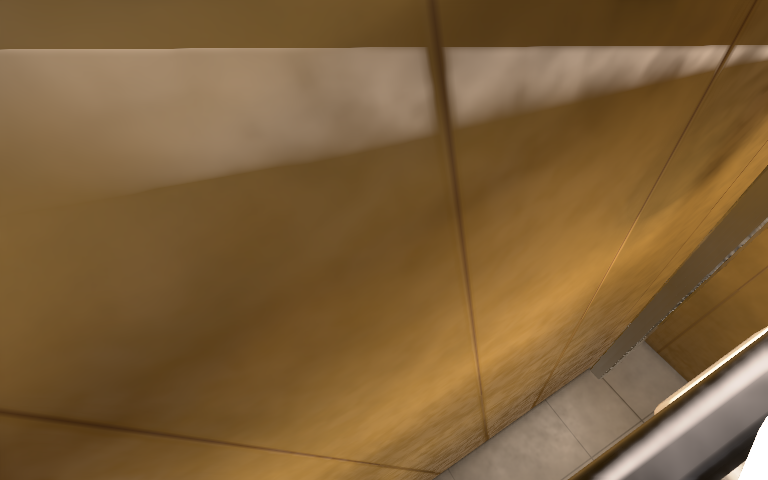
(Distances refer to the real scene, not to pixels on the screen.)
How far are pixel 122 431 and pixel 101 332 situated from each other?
0.384 ft

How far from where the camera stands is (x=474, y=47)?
0.622 ft

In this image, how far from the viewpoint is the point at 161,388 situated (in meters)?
0.26

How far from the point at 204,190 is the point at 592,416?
7.235 ft

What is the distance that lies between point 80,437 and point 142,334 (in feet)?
0.34

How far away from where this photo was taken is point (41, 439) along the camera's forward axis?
0.754ft

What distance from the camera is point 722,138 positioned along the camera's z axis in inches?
19.00

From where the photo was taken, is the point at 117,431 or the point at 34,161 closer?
the point at 34,161

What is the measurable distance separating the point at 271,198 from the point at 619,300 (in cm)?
101.9

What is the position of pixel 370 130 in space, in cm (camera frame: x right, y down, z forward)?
(-0.7, -5.5, 19.3)

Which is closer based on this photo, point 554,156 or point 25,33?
point 25,33

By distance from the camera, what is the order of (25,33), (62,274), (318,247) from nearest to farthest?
(25,33) < (62,274) < (318,247)

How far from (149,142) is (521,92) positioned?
198mm

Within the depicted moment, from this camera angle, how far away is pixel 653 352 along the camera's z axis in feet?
6.40

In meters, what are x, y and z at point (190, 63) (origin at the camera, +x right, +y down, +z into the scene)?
(-0.067, -0.061, 0.133)

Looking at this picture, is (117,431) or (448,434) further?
(448,434)

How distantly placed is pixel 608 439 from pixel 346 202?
2.15 meters

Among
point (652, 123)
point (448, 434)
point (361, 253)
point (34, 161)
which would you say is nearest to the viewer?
point (34, 161)

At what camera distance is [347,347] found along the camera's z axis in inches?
13.98

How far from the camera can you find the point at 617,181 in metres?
0.41

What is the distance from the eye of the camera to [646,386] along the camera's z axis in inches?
74.12

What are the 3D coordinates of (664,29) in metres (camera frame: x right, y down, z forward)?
(0.189, -0.142, 0.259)

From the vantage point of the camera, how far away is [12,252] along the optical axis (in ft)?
0.48
